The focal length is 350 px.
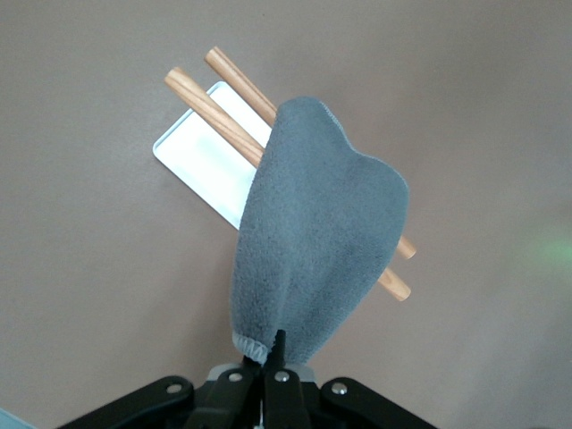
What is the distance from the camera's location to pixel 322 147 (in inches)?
7.50

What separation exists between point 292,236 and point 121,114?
26.1cm

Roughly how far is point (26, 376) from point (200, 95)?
293mm

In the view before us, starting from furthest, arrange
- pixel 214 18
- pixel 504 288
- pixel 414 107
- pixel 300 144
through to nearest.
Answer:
pixel 504 288 → pixel 414 107 → pixel 214 18 → pixel 300 144

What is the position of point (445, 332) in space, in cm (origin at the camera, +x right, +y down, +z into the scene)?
(20.0, 14.5, 43.9)

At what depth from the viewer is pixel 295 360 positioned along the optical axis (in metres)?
0.160

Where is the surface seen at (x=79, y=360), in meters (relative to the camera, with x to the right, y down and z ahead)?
(-0.194, 0.132, 0.318)

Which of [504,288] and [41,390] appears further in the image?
[504,288]

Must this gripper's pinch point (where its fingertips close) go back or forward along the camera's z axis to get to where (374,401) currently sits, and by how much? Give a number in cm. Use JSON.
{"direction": "back", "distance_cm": 6.1}

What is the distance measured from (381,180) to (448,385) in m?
0.368

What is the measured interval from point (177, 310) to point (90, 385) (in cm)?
10.1

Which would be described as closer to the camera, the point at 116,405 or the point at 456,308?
the point at 116,405

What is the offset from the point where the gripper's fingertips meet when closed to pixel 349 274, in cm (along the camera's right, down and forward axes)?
(4.1, -3.4, 1.1)

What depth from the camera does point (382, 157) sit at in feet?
1.363

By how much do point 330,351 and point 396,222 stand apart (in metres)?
0.247

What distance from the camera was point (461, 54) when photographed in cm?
45.3

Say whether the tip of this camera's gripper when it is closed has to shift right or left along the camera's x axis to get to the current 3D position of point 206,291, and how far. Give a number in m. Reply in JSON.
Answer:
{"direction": "left", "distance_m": 0.073}

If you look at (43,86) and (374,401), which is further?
(43,86)

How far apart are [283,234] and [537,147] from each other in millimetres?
500

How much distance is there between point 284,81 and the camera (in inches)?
15.05

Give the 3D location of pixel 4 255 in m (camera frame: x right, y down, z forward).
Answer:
(-0.251, 0.032, 0.303)

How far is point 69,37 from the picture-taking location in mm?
321

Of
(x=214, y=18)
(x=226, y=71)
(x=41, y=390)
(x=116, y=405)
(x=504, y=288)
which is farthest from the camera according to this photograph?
(x=504, y=288)

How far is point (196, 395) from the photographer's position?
113 millimetres

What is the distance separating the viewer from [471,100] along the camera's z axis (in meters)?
0.457

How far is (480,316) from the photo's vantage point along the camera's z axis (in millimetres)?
456

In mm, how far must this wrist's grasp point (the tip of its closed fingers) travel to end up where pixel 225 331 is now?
208
